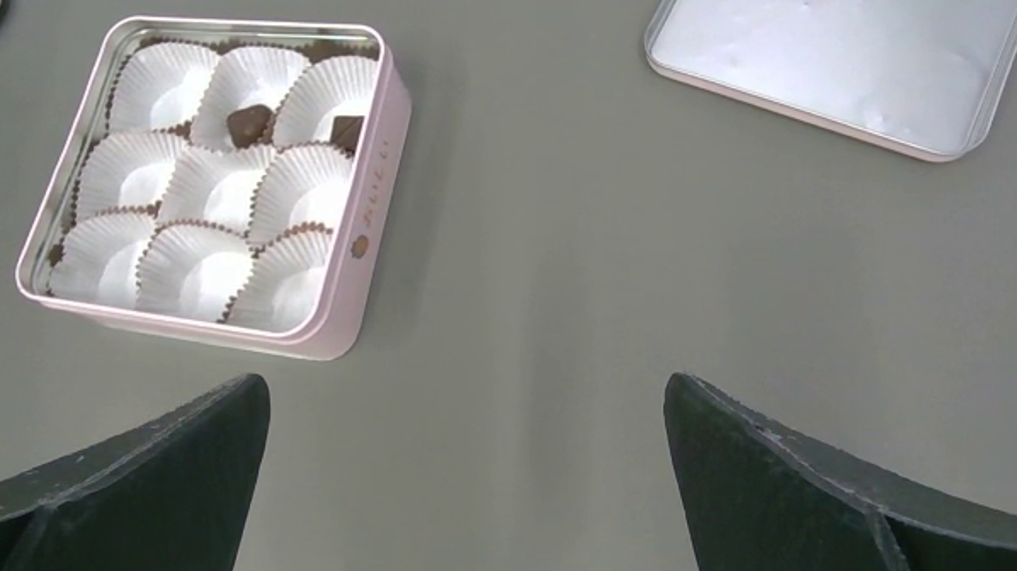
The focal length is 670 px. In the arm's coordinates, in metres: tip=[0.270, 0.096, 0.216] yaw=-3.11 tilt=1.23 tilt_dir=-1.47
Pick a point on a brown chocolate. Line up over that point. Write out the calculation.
Brown chocolate: pixel (249, 123)
Going straight down, the gripper lands at: (542, 474)
Gap right in the picture ~ -0.170 m
Gap up in the picture ~ 0.208 m
Picture right, in the arm's axes = (cos(yaw), sin(yaw)) = (cos(-3.11), sin(-3.11)) = (-1.000, -0.032)
Picture up, in the arm's axes = (-sin(yaw), cos(yaw)) = (0.032, -1.000)
Move = gap right * picture right + gap up * picture up = -0.170 * (-1.000, -0.032) + 0.208 * (0.032, -1.000) = (0.177, -0.203) m
Goal = tip + move = (0.270, 0.096) + (0.177, -0.203) = (0.447, -0.107) m
Length of the move = sqrt(0.177**2 + (-0.203)**2) = 0.269 m
Lined up to begin with (within 0.02 m)? 0.269 >= 0.02, so no
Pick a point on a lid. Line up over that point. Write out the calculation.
Lid: pixel (852, 11)
Going straight down, the gripper lands at: (542, 474)
Gap right in the picture ~ 0.187 m
Gap up in the picture ~ 0.251 m
Picture right, in the arm's axes = (cos(yaw), sin(yaw)) = (cos(-3.11), sin(-3.11)) = (-1.000, -0.032)
Picture up, in the arm's axes = (-sin(yaw), cos(yaw)) = (0.032, -1.000)
Move = gap right * picture right + gap up * picture up = 0.187 * (-1.000, -0.032) + 0.251 * (0.032, -1.000) = (-0.179, -0.257) m
Goal = tip + move = (0.270, 0.096) + (-0.179, -0.257) = (0.091, -0.161) m
Length of the move = sqrt((-0.179)**2 + (-0.257)**2) = 0.313 m
Lined up to begin with (within 0.02 m)? 0.313 >= 0.02, so no
